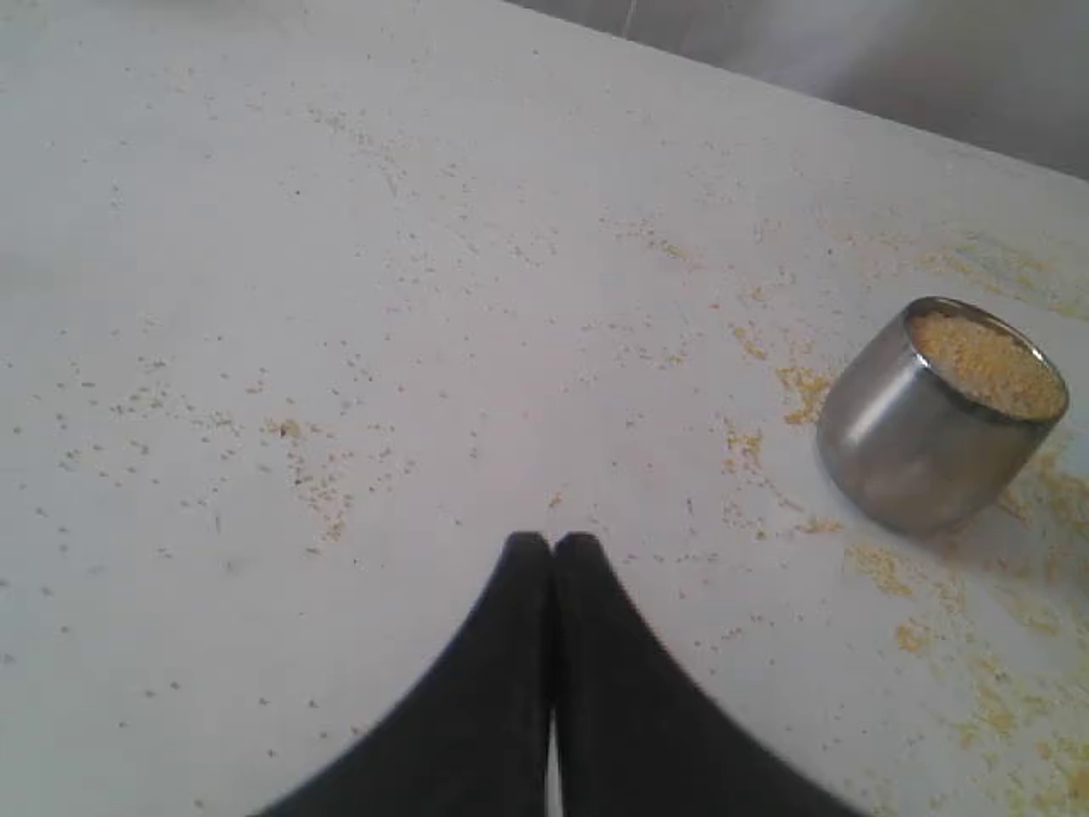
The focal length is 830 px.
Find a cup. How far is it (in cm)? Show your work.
Pixel: (940, 434)
Edges: (856, 506), (1013, 329)
Size in the image = sqrt((1013 - 856)^2 + (506 - 329)^2) = 237 px
Actual size ≈ 9.0 cm
Depth = focal length * actual size / size in the image = 830 * 9.0 / 237 = 31.5 cm
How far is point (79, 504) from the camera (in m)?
0.254
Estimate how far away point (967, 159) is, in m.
0.682
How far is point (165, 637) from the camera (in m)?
0.232
